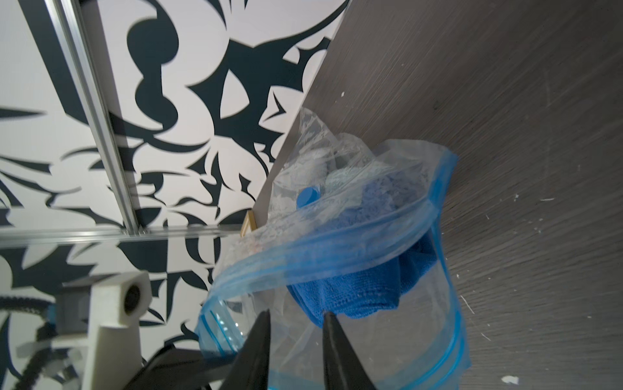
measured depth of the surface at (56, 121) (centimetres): 44.2
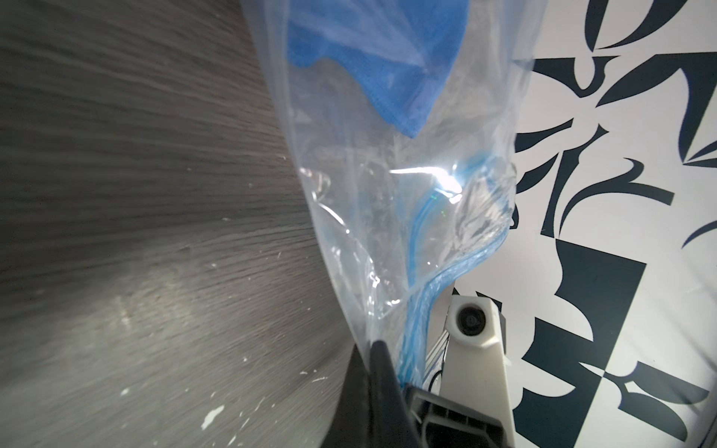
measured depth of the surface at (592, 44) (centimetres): 46.9
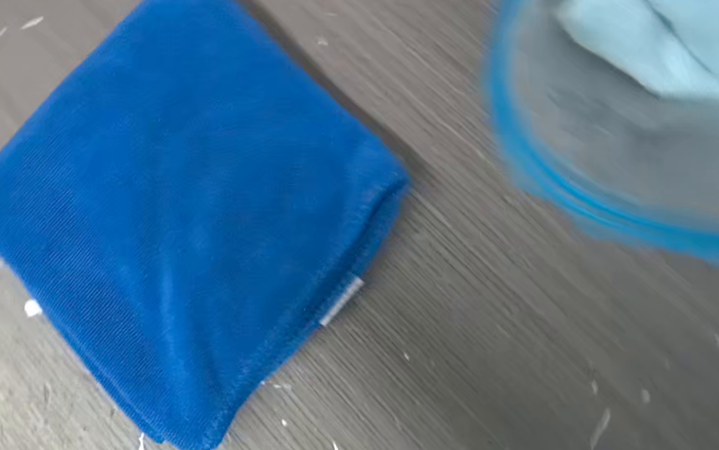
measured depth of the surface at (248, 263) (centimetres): 23.9
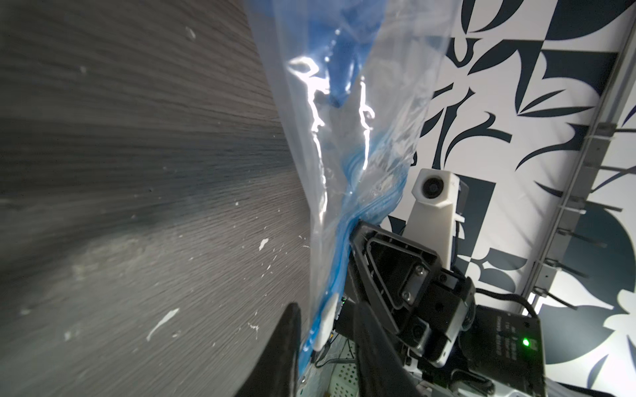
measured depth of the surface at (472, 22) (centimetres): 57.4
